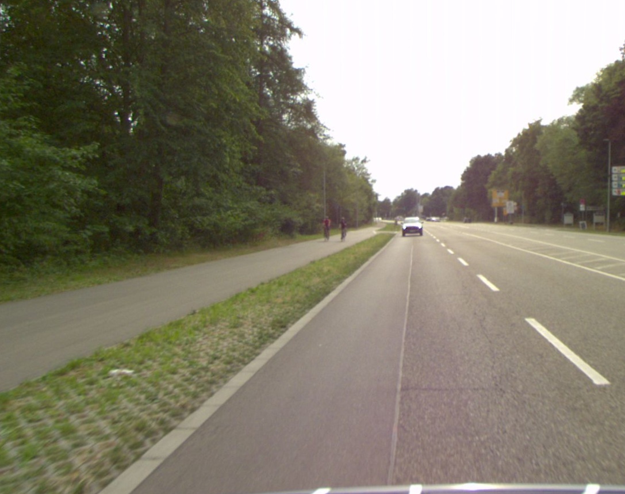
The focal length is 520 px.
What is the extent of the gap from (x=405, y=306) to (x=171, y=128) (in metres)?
14.0

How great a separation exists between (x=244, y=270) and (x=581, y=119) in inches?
1663

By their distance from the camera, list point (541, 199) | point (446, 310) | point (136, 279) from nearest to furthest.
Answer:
point (446, 310) → point (136, 279) → point (541, 199)

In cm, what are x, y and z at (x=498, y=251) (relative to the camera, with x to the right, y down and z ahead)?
(841, 21, 2227)

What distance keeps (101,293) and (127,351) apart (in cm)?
615

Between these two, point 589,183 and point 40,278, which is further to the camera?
point 589,183

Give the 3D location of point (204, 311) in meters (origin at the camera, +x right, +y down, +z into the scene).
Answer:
(-1.81, 1.16, 10.15)

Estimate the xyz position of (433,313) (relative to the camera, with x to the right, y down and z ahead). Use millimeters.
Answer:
(2133, 1153, 8835)

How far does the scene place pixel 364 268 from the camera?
58.5ft

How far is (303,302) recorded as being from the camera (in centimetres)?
1088

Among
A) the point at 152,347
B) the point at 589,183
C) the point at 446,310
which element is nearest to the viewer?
the point at 152,347

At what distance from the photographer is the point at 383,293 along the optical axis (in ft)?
38.0

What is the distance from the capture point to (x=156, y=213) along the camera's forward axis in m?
22.7

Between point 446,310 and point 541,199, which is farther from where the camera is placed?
point 541,199

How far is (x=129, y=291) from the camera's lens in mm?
13203

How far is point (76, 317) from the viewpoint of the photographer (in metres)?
10.00

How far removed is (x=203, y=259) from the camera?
2140 centimetres

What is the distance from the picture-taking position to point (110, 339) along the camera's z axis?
8.22 metres

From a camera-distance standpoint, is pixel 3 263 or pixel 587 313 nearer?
pixel 587 313

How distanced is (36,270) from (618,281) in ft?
47.6

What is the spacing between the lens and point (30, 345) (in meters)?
7.95

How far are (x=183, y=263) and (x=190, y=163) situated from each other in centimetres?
367

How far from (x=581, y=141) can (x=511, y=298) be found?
4609cm
